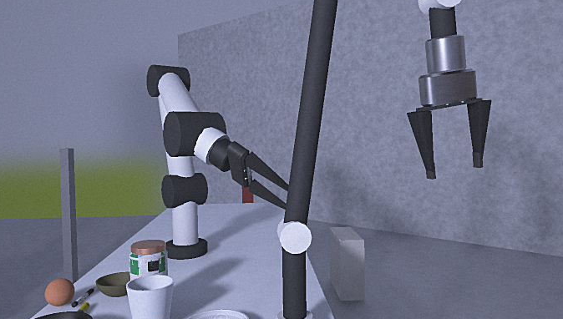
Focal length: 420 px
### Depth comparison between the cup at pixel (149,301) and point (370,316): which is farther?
Point (370,316)

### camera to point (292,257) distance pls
Roughly 0.721m

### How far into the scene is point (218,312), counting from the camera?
Roughly 0.803m

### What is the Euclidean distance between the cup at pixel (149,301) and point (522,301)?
Roughly 2.391m

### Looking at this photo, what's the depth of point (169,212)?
Roughly 1.982m

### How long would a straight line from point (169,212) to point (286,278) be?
Roughly 1.365m

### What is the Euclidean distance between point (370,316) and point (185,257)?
Roughly 1.381m

